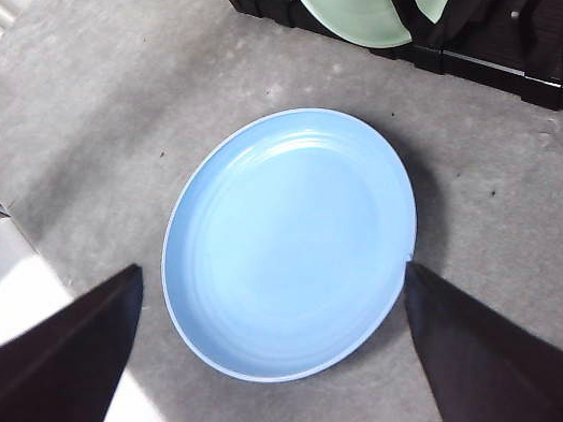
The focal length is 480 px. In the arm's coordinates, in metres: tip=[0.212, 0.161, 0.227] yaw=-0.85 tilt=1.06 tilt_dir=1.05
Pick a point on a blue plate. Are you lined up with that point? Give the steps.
Blue plate: at (290, 239)
Going straight down, the gripper lands at: (452, 399)
Offset right in the image: about -0.091 m
Offset up in the image: about 0.110 m
Image right, in the arm's axes = (cos(yaw), sin(yaw)) = (cos(-0.85), sin(-0.85)) = (0.660, -0.751)
Image up, in the arm's axes = (-sin(yaw), cos(yaw)) = (0.751, 0.660)
Move = offset right * image right + offset up * image up = -0.091 * (0.660, -0.751) + 0.110 * (0.751, 0.660) = (0.023, 0.141) m
Goal = tip + move = (0.212, 0.161) + (0.023, 0.141) = (0.235, 0.302) m
Distance to move = sqrt(0.023^2 + 0.141^2) = 0.143 m
Lined up (within 0.02 m)? 0.143 >= 0.02, so no
